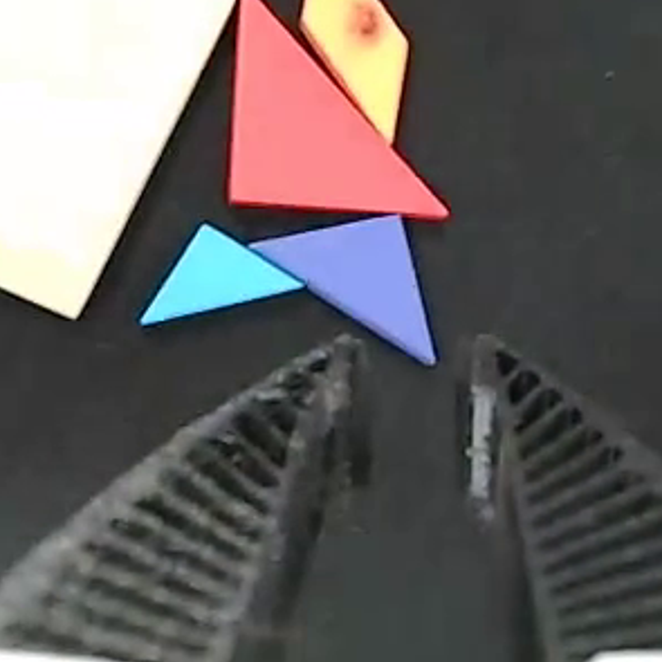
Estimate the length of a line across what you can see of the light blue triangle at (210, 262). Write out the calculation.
True span ≈ 2.5 cm
Edge pixels: (202, 225), (222, 308)
Span in pixels = √((222 − 202)² + (308 − 225)²) = 85 px
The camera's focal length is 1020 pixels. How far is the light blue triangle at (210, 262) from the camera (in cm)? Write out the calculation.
Distance = focal length × true span ÷ span in pixels = 1020 × 2.5 ÷ 85 = 30.0 cm
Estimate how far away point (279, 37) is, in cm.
31.3
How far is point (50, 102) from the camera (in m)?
0.291
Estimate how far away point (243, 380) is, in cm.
29.8
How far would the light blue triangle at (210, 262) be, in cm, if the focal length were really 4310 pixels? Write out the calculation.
Distance = focal length × true span ÷ span in pixels = 4310 × 2.5 ÷ 85 = 126.8 cm
